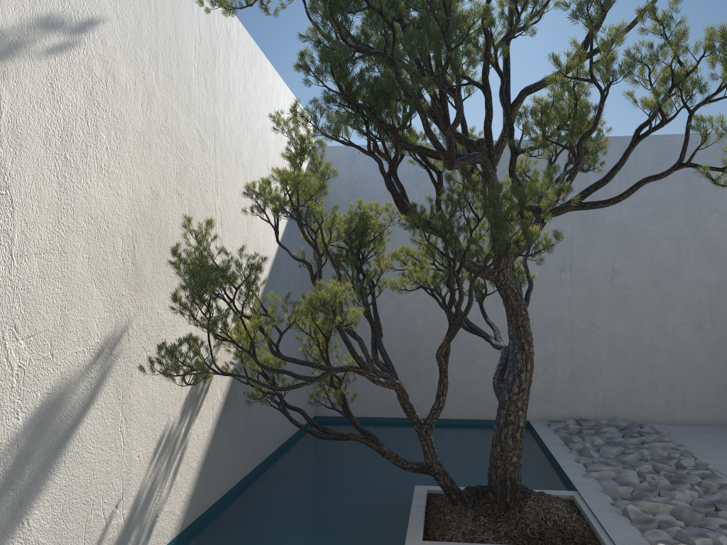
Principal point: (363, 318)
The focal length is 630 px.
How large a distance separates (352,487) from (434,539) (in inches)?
42.4

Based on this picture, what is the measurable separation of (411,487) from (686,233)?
3.81 metres

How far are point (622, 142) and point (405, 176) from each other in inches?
82.4

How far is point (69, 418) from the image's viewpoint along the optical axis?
2.24m

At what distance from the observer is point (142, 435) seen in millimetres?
2783

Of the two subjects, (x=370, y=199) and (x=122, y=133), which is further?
(x=370, y=199)

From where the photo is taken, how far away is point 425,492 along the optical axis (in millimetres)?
3886

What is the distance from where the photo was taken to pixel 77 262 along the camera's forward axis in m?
2.29

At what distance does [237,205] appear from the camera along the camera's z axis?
13.3 ft

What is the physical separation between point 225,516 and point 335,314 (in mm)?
1474

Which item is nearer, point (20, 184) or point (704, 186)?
point (20, 184)

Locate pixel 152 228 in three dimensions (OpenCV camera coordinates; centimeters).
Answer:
(-97, -41, 288)

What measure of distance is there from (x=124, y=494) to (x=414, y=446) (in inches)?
121

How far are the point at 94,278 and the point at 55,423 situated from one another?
1.87 feet

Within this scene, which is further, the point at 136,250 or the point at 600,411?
the point at 600,411

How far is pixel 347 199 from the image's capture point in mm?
6362

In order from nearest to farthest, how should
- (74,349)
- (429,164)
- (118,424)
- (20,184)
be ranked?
(20,184), (74,349), (118,424), (429,164)

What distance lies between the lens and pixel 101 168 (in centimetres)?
245

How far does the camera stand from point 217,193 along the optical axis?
3696 millimetres

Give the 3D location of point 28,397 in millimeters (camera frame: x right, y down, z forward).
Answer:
(-1079, 255, 2023)

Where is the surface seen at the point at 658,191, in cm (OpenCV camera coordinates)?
(281, -120, 597)

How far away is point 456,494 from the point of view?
3.36 metres

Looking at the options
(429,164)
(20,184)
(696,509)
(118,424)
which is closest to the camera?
(20,184)
